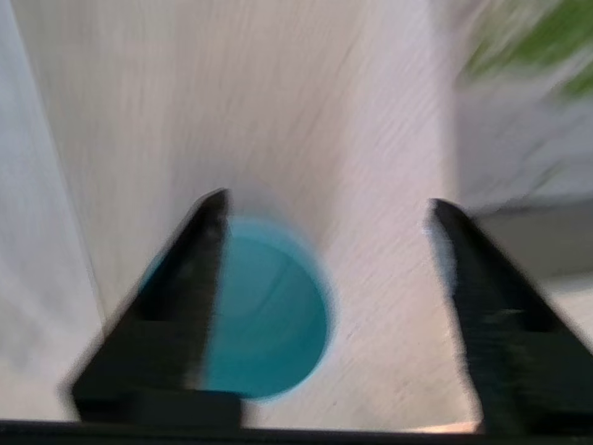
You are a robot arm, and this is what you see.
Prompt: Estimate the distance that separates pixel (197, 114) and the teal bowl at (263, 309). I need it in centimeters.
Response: 14

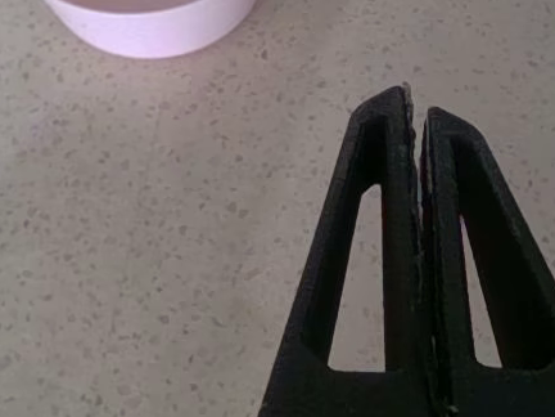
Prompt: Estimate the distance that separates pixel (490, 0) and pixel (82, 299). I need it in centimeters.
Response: 22

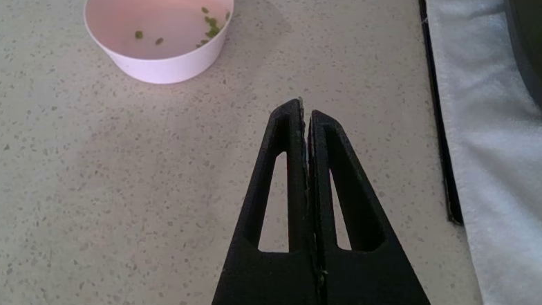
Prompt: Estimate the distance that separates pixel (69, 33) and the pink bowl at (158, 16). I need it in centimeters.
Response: 8

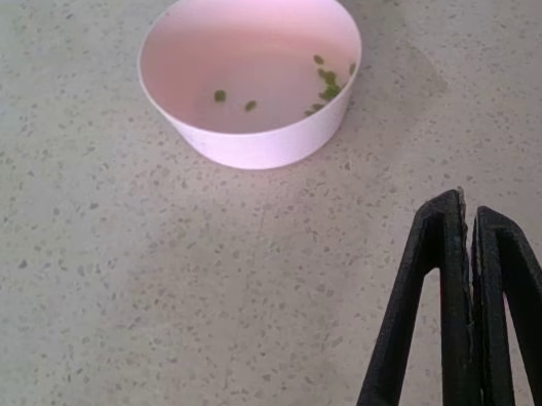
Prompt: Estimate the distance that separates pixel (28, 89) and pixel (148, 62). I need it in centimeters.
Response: 10

